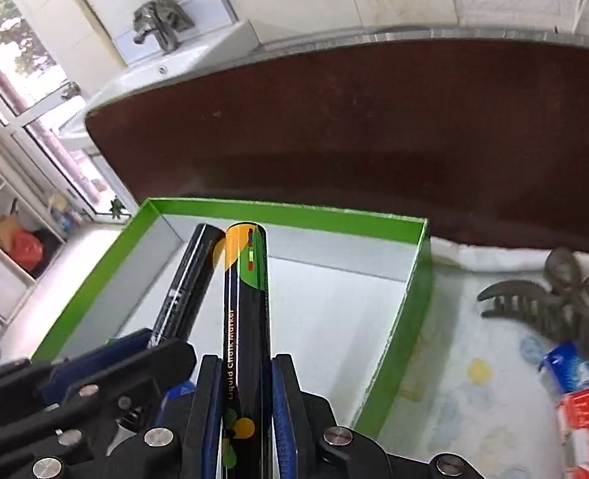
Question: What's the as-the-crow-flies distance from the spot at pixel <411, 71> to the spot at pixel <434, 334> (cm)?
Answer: 15.7 cm

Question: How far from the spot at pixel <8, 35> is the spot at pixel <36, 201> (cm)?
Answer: 99.4 cm

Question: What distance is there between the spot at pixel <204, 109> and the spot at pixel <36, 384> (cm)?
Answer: 22.1 cm

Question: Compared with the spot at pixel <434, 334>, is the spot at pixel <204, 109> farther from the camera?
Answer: yes

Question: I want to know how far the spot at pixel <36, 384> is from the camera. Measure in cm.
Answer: 12.2 cm

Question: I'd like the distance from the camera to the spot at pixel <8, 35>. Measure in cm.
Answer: 114.2 cm

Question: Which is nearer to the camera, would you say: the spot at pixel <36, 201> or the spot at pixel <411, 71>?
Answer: the spot at pixel <411, 71>

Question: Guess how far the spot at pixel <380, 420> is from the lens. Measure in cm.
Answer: 18.3 cm

